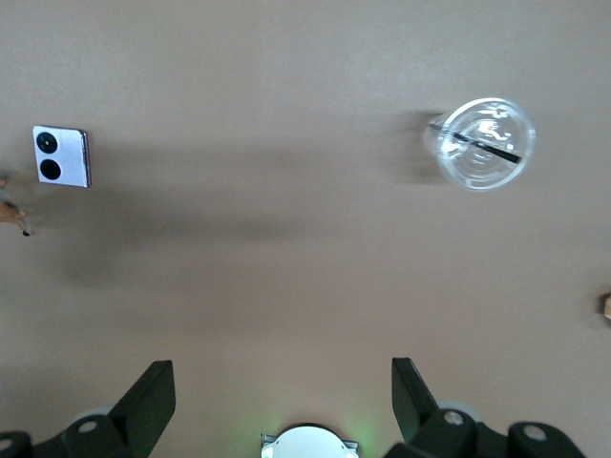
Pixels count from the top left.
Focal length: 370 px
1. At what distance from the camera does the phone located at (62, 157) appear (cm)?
54.5 centimetres.
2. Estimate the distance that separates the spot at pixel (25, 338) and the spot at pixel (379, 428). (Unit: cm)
68.1 centimetres.
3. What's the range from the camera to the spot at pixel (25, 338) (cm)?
67.7 centimetres.
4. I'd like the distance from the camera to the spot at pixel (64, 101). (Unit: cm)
53.6 centimetres.
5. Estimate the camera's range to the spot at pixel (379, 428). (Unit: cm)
69.2 centimetres.
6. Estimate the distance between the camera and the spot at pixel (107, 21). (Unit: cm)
49.9 centimetres.
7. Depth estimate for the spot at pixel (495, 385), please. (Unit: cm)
64.7 centimetres.
